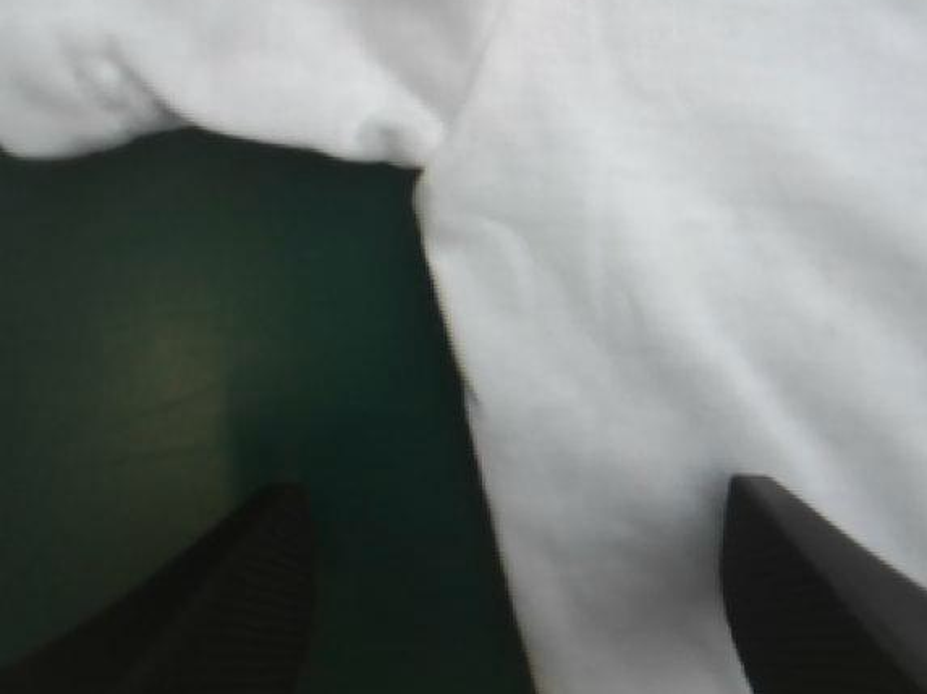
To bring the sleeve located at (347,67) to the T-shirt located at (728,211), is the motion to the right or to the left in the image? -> Right
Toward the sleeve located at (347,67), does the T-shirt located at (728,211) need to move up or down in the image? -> Up
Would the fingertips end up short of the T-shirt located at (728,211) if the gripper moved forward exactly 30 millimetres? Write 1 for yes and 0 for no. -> 0
